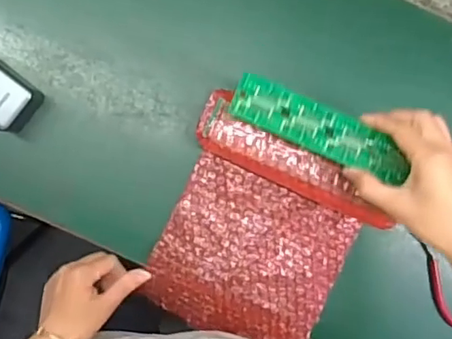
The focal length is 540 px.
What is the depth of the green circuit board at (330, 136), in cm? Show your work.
Endpoints: (234, 92), (410, 169)
Actual size ≈ 17.0 cm
Size in the image = √((410 - 234)² + (169 - 92)²) = 192 px
Distance from the camera = focal length · actual size / size in the image = 540 · 17.0 / 192 = 47.8 cm
